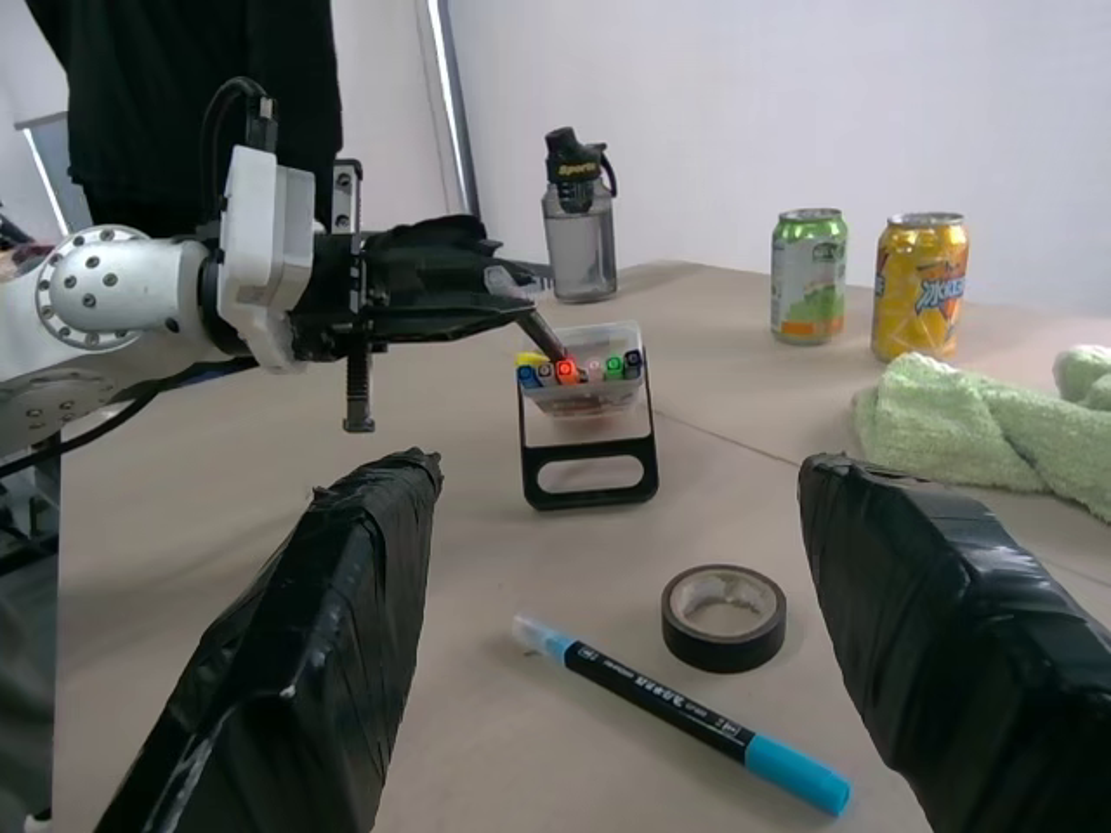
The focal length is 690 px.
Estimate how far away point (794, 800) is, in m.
0.218
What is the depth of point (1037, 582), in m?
0.062
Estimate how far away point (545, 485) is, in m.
0.409
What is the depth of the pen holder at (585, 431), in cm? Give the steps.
Actual span: about 9.9 cm
Edge pixels: (576, 328), (592, 505)
Span in pixels = sqrt((592 - 576)^2 + (505 - 328)^2) = 178 px
Depth = focal length * actual span / span in pixels = 690 * 9.9 / 178 = 38.4 cm
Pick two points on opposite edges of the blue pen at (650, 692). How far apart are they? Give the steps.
Actual span: about 14.5 cm
Edge pixels: (514, 618), (848, 801)
Span in pixels = sqrt((848 - 514)^2 + (801 - 618)^2) = 381 px
